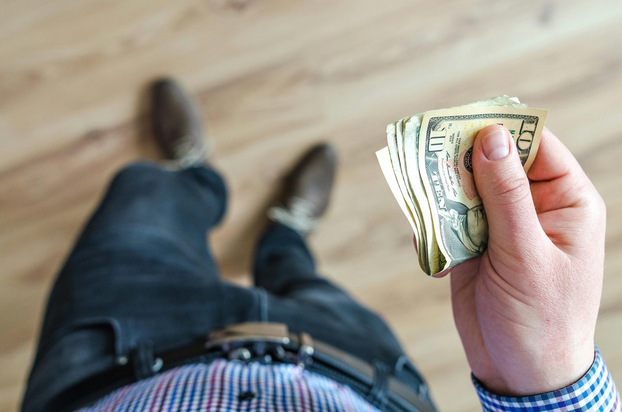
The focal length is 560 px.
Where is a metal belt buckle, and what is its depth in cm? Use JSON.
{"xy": [262, 343], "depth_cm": 39.4}
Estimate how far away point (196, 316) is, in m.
0.44
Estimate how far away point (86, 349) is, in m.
0.41
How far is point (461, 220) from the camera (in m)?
0.32
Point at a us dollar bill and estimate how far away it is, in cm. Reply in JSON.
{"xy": [450, 174], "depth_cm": 32.0}
